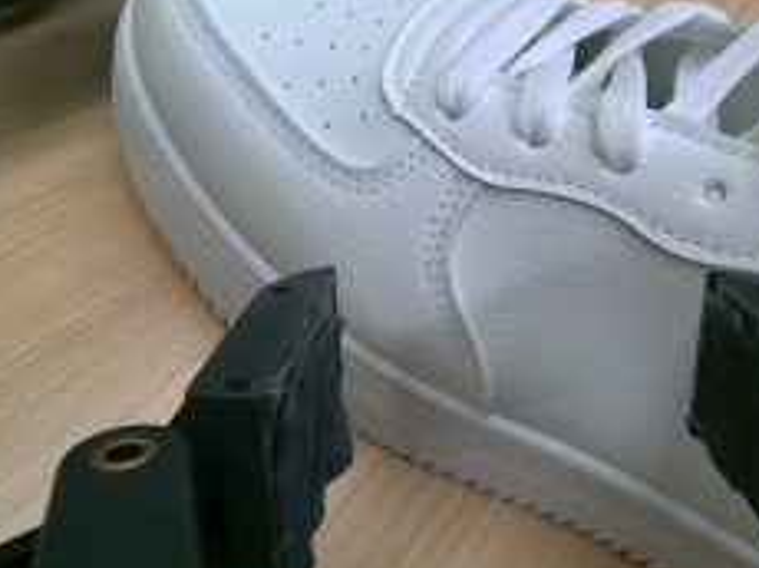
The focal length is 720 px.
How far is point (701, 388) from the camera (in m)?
0.100
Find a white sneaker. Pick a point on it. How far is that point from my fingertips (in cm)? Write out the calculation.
Where the fingertips would meet: pixel (512, 326), depth: about 11.2 cm
White sneaker: pixel (420, 123), depth: about 13.5 cm
Ahead = object depth - fingertip depth = 13.5 - 11.2 = 2.3 cm
Right of the fingertips: about -1.5 cm
Down from the fingertips: about -3.8 cm
Straight-line distance = sqrt(ahead^2 + right^2 + down^2) = sqrt(2.3^2 + (-1.5)^2 + (-3.8)^2) = 4.7 cm
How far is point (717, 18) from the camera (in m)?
0.139
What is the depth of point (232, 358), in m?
0.080
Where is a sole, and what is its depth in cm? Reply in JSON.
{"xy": [480, 450], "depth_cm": 15.5}
